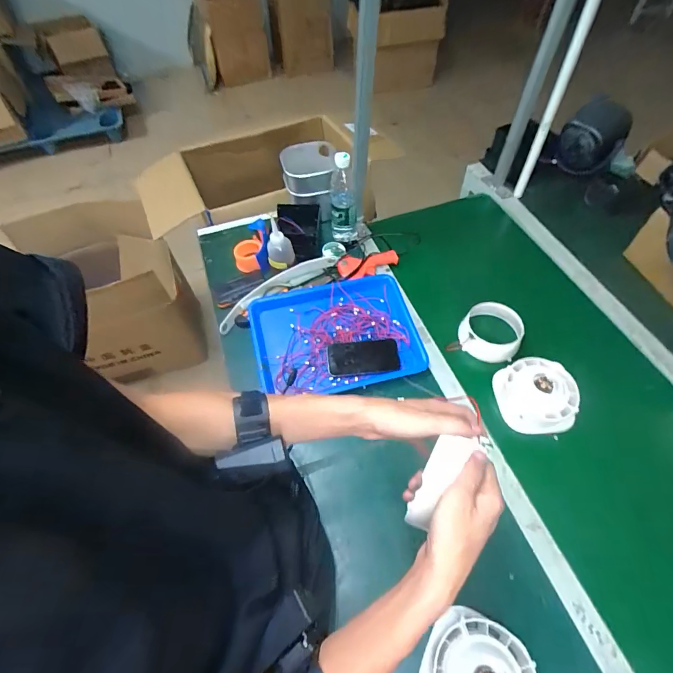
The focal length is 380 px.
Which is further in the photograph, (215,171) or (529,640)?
(215,171)

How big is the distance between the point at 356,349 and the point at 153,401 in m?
0.456

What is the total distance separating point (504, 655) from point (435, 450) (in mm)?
328

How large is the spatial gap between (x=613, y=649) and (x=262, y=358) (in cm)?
69.6

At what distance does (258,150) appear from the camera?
1.257 meters

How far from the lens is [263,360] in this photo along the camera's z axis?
0.759 m

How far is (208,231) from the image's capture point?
1047 mm

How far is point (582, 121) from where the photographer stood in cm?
103.0

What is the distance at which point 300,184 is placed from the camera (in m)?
0.942

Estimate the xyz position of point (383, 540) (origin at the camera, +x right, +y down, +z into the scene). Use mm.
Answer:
(77, 336, 633)

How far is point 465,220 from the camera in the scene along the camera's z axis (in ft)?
3.500

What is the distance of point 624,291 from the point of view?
0.954 meters

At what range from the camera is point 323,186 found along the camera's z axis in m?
0.939

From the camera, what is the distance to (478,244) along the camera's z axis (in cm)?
103.9

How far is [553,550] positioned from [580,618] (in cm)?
8.5

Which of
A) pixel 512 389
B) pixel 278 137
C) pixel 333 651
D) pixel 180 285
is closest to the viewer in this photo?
pixel 333 651

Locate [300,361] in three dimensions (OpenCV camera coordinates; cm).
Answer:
(-7.4, 5.0, 78.5)

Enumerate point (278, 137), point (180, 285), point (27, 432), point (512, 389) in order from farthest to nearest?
point (180, 285)
point (278, 137)
point (512, 389)
point (27, 432)

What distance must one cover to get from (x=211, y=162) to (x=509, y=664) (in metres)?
1.384

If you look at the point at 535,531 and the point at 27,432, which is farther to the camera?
the point at 535,531

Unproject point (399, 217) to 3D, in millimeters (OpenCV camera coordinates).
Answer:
(183, -344, 1115)

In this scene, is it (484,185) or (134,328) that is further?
(134,328)

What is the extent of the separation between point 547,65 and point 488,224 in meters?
0.383
